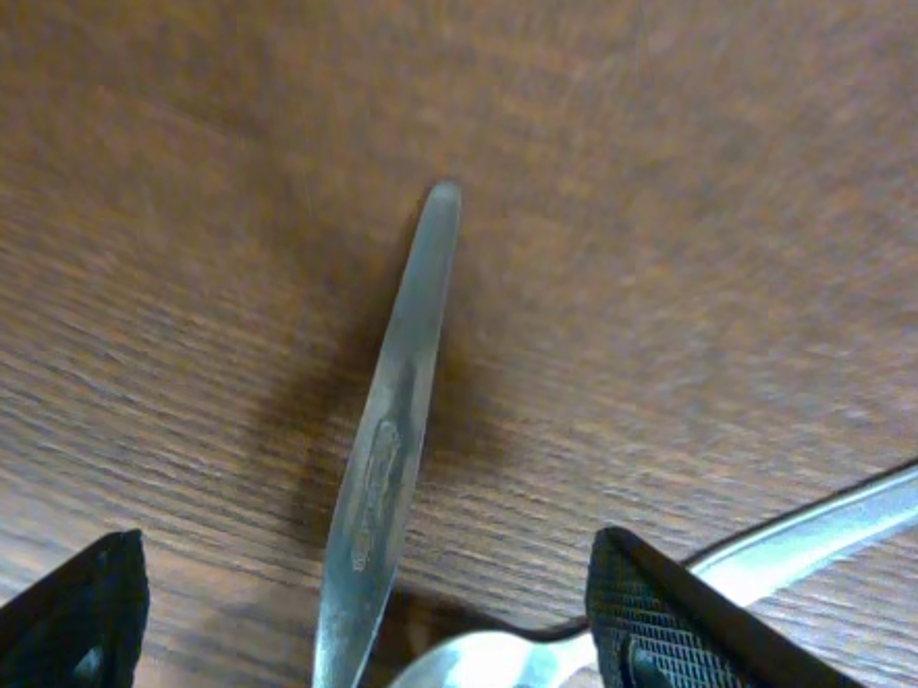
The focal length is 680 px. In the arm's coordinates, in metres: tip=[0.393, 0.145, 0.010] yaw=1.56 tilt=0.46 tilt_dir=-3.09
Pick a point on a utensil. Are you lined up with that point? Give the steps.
Utensil: at (366, 533)
Going straight down, the gripper lands at: (369, 525)
Gap right in the picture ~ 0.000 m
Gap up in the picture ~ -0.002 m
Picture right, in the arm's axes = (cos(yaw), sin(yaw)) = (cos(1.56), sin(1.56)) = (0.011, 1.000)
Picture up, in the arm's axes = (-sin(yaw), cos(yaw)) = (-1.000, 0.011)
Move = gap right * picture right + gap up * picture up = 0.000 * (0.011, 1.000) + (-0.002) * (-1.000, 0.011) = (0.002, 0.000) m
Target = tip + move = (0.393, 0.145) + (0.002, 0.000) = (0.395, 0.145) m
Length of the move = sqrt(0.002**2 + 0.000**2) = 0.002 m
Lined up (within 0.02 m)? 0.002 < 0.02, so yes
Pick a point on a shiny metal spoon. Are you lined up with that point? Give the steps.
Shiny metal spoon: at (482, 668)
Going straight down, the gripper lands at: (369, 525)
Gap right in the picture ~ 0.019 m
Gap up in the picture ~ -0.024 m
Picture right, in the arm's axes = (cos(yaw), sin(yaw)) = (cos(1.56), sin(1.56)) = (0.011, 1.000)
Picture up, in the arm's axes = (-sin(yaw), cos(yaw)) = (-1.000, 0.011)
Move = gap right * picture right + gap up * picture up = 0.019 * (0.011, 1.000) + (-0.024) * (-1.000, 0.011) = (0.024, 0.019) m
Target = tip + move = (0.393, 0.145) + (0.024, 0.019) = (0.417, 0.164) m
Length of the move = sqrt(0.024**2 + 0.019**2) = 0.031 m
Lined up (within 0.02 m)? 0.031 >= 0.02, so no
